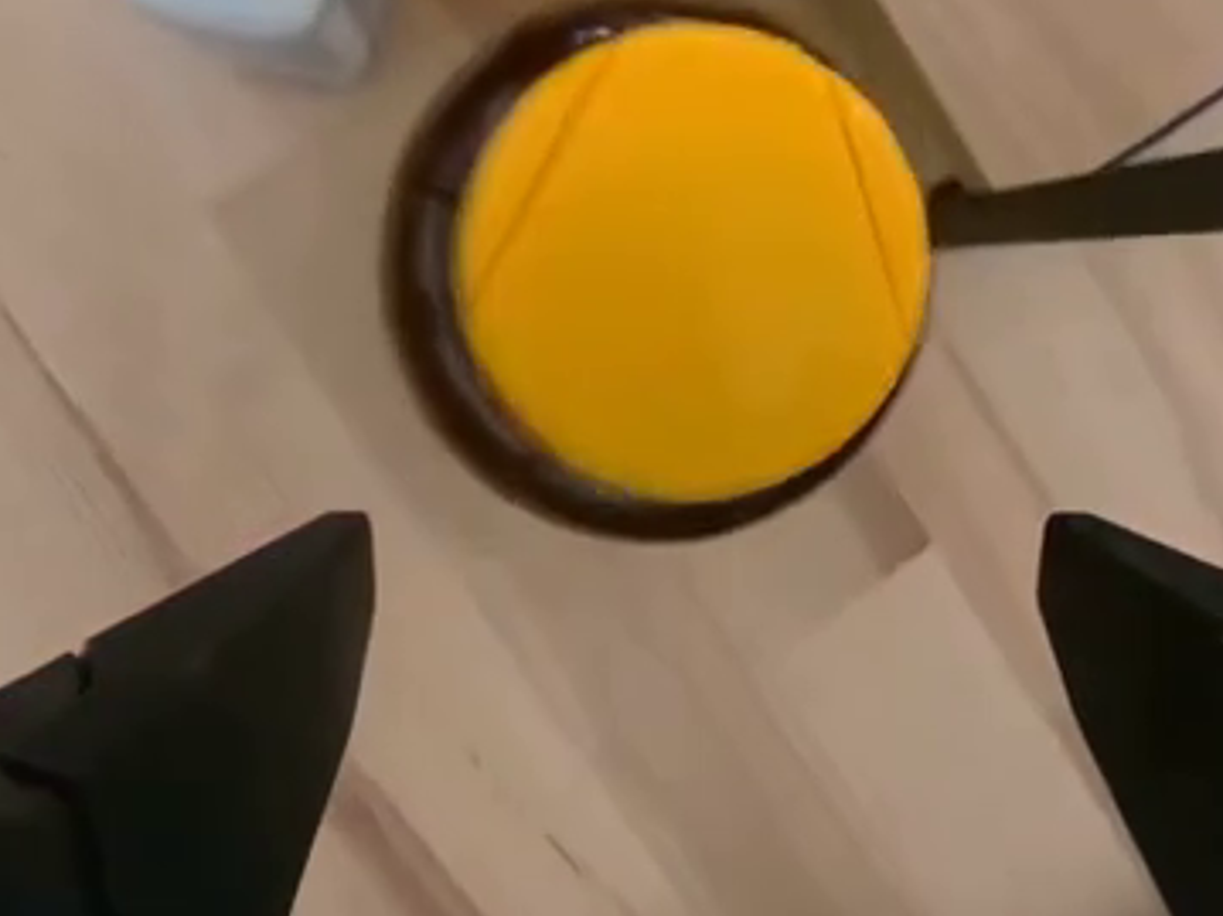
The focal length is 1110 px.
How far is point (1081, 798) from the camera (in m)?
0.251
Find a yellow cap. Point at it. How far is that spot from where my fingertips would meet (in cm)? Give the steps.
Where the fingertips would meet: at (724, 553), depth ≈ 10.9 cm
Yellow cap: at (686, 216), depth ≈ 10.2 cm
Ahead = object depth − fingertip depth = 10.2 − 10.9 = -0.7 cm
Right of the fingertips ≈ -0.4 cm
Down from the fingertips ≈ -3.2 cm
Total distance = √(ahead² + right² + down²) = √((-0.7)² + (-0.4)² + (-3.2)²) = 3.3 cm
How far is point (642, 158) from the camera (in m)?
0.102
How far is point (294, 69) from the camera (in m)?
0.218
